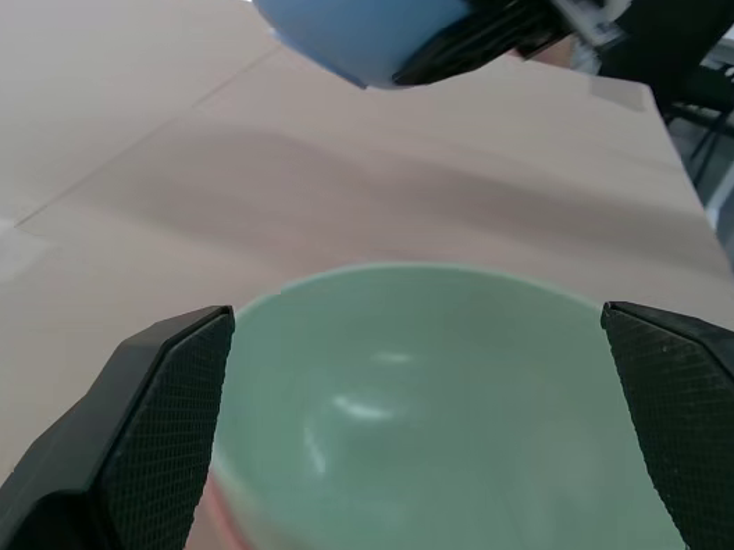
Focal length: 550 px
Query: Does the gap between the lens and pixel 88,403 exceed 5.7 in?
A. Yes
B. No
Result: B
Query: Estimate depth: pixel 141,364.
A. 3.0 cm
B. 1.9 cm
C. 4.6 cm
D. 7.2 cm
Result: D
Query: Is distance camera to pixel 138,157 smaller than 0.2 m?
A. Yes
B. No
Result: B
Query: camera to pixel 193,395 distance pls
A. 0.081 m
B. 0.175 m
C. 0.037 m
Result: A
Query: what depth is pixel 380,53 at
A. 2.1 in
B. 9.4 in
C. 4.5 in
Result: B
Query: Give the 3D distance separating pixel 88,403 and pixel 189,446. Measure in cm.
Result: 1.8 cm.
